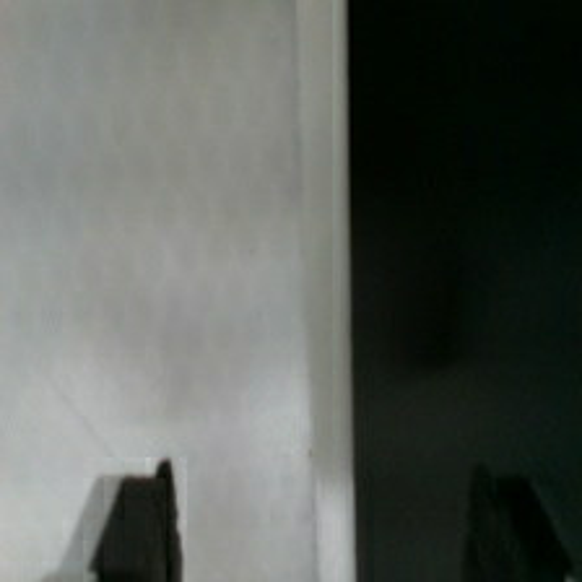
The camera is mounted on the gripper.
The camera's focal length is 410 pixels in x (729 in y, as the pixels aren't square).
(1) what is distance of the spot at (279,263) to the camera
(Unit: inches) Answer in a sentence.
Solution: The distance from the camera to the spot at (279,263) is 3.8 inches.
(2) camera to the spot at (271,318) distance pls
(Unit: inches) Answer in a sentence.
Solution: The spot at (271,318) is at a depth of 4.0 inches.
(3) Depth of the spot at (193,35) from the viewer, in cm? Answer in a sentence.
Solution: The estimated depth of the spot at (193,35) from the camera is 8.8 centimetres.
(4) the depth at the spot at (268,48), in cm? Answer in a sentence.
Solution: The spot at (268,48) is at a depth of 8.8 centimetres.
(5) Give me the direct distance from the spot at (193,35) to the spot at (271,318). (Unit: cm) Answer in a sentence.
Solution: As the crow flies, the spot at (193,35) to the spot at (271,318) is 4.0 centimetres.
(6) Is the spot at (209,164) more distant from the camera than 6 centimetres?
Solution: yes
